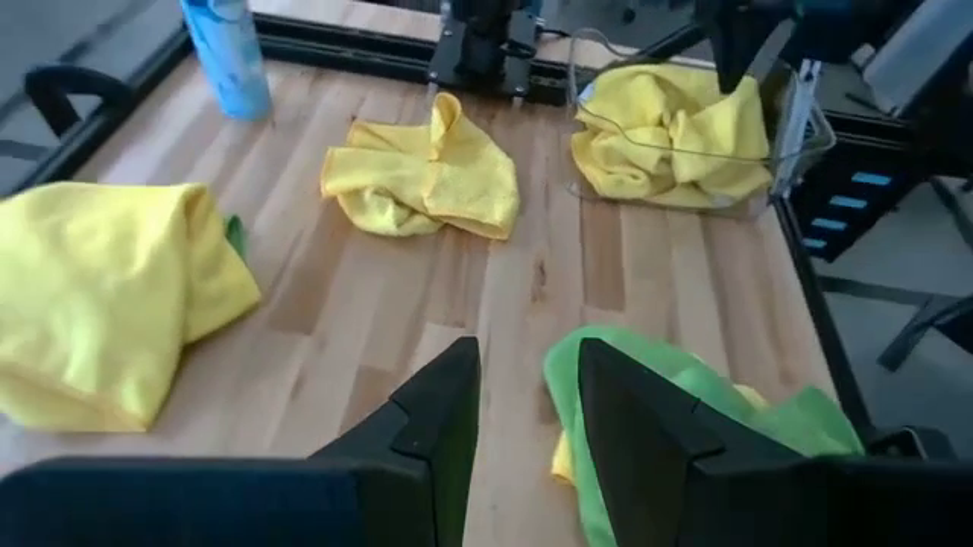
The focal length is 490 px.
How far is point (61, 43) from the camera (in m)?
2.036
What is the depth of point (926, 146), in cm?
63.8
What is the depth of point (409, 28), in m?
0.699
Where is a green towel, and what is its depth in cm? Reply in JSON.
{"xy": [806, 423], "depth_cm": 37.4}
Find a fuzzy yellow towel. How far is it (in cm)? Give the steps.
Pixel: (663, 135)
Edge pixels: (585, 126), (768, 144)
Apparent size = sqrt((768 - 585)^2 + (144 - 126)^2) = 184 px
Actual size: about 19.9 cm
Depth = focal length * actual size / apparent size = 490 * 19.9 / 184 = 53.0 cm
